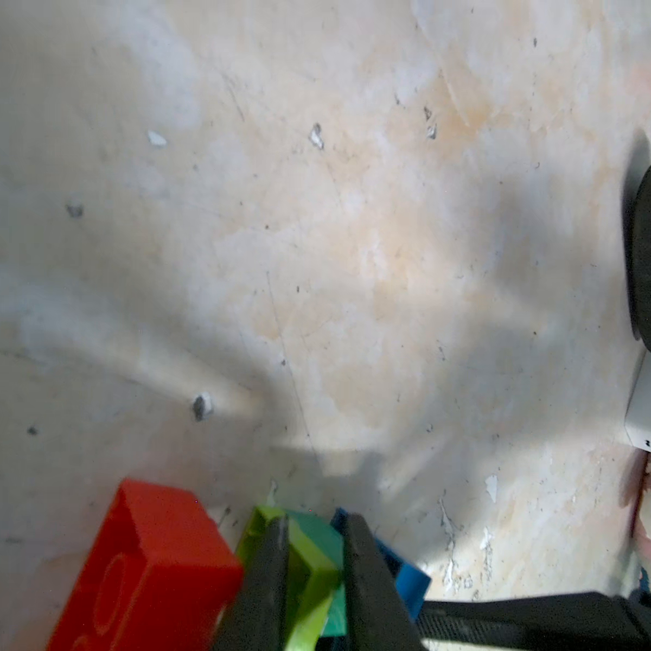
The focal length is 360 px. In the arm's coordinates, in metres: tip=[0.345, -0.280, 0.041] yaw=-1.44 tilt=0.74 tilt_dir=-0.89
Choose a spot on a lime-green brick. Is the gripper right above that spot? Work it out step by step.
Lime-green brick: at (308, 585)
Spot straight below the gripper: (274, 490)
Gap right in the picture ~ -0.017 m, after correcting for the viewing angle (in raw pixels, the point is right of the landing spot)
Gap up in the picture ~ 0.006 m, after correcting for the viewing angle (in raw pixels, the point is below the landing spot)
Picture right, in the arm's axes = (cos(yaw), sin(yaw)) = (cos(-1.44), sin(-1.44)) = (0.130, -0.991)
Picture up, in the arm's axes = (-sin(yaw), cos(yaw)) = (0.991, 0.130)
Move = gap right * picture right + gap up * picture up = -0.017 * (0.130, -0.991) + 0.006 * (0.991, 0.130) = (0.004, 0.018) m
Goal = tip + move = (0.345, -0.280) + (0.004, 0.018) = (0.349, -0.262) m
Distance to move = sqrt(0.004**2 + 0.018**2) = 0.018 m
Lined up (within 0.02 m)? 0.018 < 0.02, so yes
